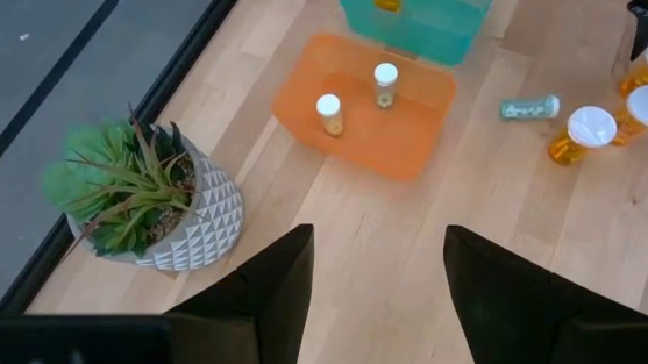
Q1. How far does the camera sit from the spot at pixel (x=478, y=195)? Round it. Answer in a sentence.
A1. That's 0.43 meters.

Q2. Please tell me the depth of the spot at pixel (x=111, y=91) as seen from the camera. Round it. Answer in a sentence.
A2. It's 1.63 meters away.

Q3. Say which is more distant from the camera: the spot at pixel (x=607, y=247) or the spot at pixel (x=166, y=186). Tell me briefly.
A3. The spot at pixel (x=607, y=247), I'd say.

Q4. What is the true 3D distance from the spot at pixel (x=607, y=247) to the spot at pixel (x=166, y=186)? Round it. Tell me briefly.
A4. Best guess: 0.46 meters.

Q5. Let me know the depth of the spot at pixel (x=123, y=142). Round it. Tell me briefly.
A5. About 0.34 meters from the camera.

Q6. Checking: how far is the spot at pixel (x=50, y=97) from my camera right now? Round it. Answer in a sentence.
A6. It's about 1.66 meters away.

